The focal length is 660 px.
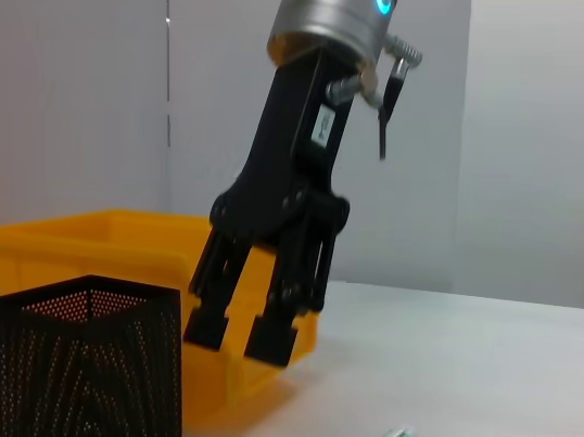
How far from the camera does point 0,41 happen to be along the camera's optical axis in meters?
0.588

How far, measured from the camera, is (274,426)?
1.446ft

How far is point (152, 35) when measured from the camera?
853 millimetres

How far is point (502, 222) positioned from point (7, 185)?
218.2 centimetres

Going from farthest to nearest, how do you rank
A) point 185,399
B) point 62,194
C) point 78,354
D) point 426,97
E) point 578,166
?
1. point 578,166
2. point 426,97
3. point 62,194
4. point 185,399
5. point 78,354

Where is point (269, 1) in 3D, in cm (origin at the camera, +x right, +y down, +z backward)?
(-2.8, -27.8, -85.9)

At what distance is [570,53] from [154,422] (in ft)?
7.867

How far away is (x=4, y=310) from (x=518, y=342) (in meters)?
0.463

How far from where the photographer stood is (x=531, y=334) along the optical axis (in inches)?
25.34

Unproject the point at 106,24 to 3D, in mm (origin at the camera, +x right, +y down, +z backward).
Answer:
(-205, -216, -749)

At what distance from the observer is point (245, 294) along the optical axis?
21.11 inches

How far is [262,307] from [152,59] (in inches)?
18.01

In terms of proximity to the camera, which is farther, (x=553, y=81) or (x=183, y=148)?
(x=553, y=81)

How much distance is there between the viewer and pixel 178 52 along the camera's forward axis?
0.900 meters

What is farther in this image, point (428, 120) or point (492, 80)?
point (492, 80)

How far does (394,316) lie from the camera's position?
69.5 cm

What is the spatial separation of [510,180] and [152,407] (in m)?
2.330

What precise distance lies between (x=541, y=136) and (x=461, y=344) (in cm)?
202.3

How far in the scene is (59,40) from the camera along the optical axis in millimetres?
667

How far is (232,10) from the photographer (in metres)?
0.873

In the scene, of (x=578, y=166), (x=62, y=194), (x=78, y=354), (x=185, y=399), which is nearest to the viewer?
(x=78, y=354)

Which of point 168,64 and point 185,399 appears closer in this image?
point 185,399

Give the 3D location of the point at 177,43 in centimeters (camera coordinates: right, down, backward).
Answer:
(-15.3, -23.4, -89.8)
